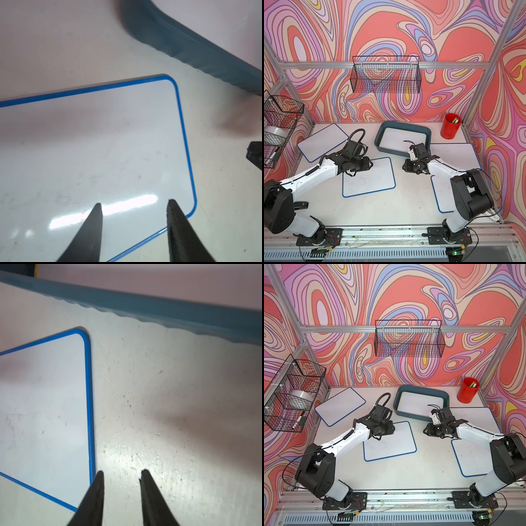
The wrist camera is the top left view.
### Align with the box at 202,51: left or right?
right

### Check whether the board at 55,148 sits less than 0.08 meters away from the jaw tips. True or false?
false

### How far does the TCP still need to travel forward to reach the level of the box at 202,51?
0.136 meters

